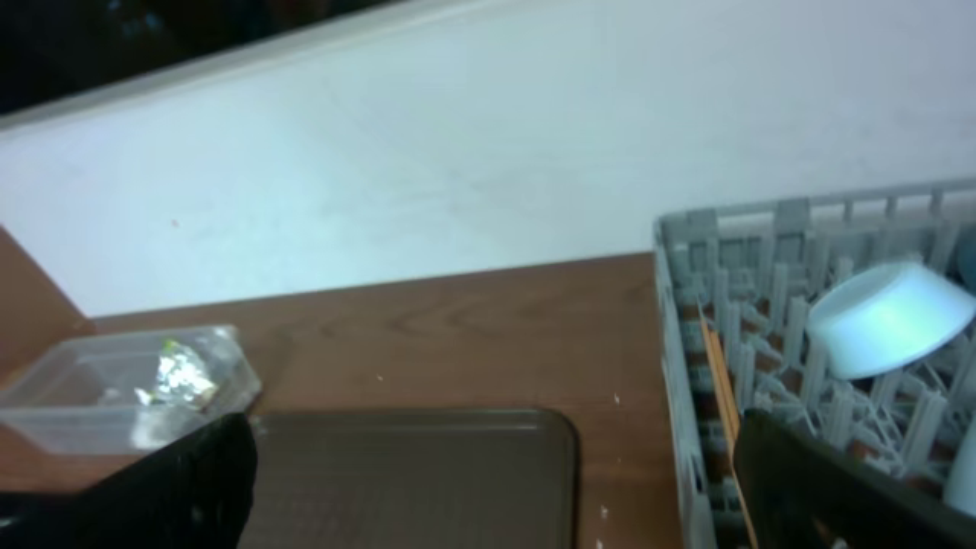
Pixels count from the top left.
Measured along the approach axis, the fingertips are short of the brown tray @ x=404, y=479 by 290 millimetres.
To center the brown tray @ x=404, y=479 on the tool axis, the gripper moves 81 millimetres to the left and 322 millimetres down.
